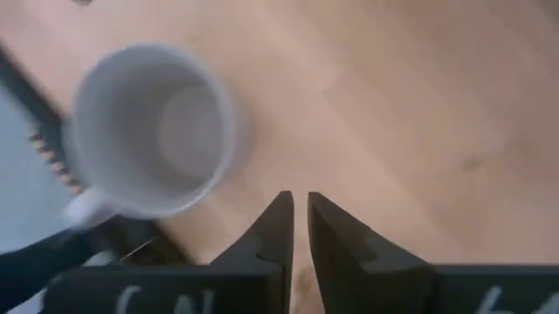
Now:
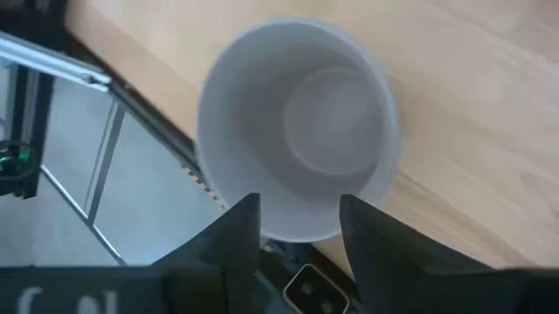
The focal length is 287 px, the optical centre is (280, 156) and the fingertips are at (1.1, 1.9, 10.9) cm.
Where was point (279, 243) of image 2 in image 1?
[124, 219]
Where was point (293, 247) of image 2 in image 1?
[139, 224]
